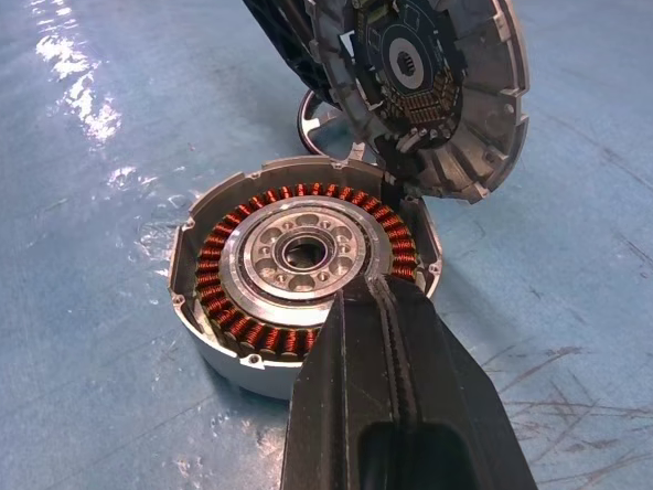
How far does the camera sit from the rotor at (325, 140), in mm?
245 millimeters or so.

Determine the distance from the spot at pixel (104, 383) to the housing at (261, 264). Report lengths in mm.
Approximately 71 millimeters.

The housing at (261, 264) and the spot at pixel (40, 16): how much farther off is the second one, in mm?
227 millimeters.

